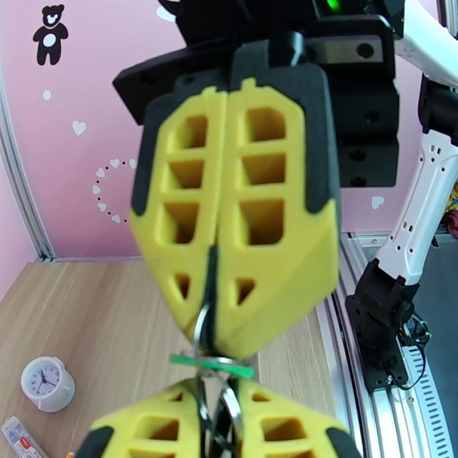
**Question:** When the green-headed key at pixel x=211, y=363 is spotted after the white clock at pixel x=48, y=383 during a straight side-to-side glance across the photo, toward which side, left or right, is the glance moving?
A: right
B: left
**Answer:** A

**Question:** Moving straight from the camera at a steady speed, which of the green-headed key at pixel x=211, y=363 or the white clock at pixel x=48, y=383 would be reached later?
A: the green-headed key
B: the white clock
**Answer:** B

**Question:** Turning the camera which way, right or left, would succeed in moving the white clock at pixel x=48, y=383 toward the centre of the frame?
A: left
B: right
**Answer:** A

**Question:** If a robot cleared objects in order of distance from the camera, farthest first, would the green-headed key at pixel x=211, y=363 be cleared before the white clock at pixel x=48, y=383?
A: no
B: yes
**Answer:** A

